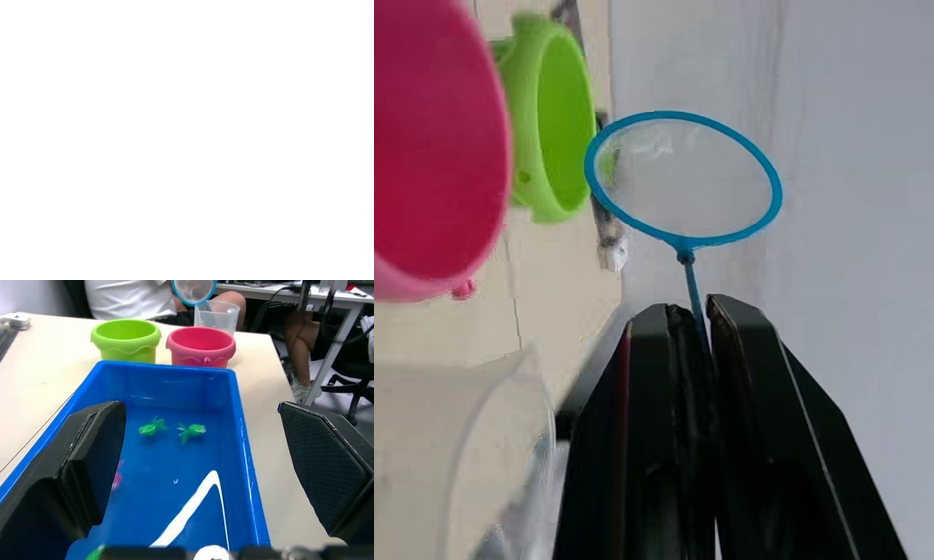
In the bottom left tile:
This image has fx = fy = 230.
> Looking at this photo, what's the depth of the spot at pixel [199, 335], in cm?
43.9
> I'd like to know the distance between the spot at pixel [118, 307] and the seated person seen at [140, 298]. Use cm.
9.2
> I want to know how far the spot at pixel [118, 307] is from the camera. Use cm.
86.8
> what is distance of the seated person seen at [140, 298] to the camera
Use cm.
88.1
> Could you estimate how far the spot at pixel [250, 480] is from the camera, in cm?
18.2
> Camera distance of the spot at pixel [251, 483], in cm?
17.9
